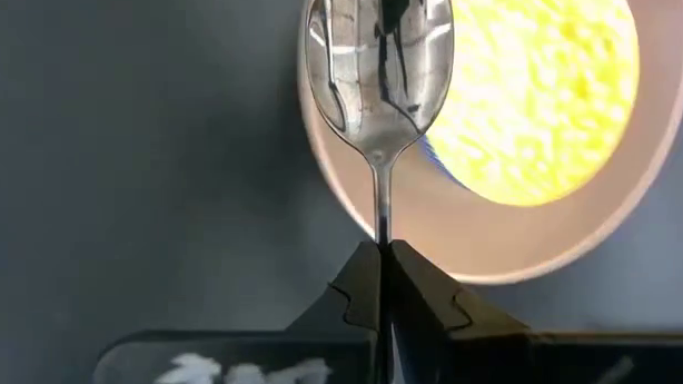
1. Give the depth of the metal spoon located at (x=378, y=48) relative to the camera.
9.3 cm
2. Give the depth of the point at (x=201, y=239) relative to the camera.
21.3 cm
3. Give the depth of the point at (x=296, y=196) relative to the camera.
22.2 cm
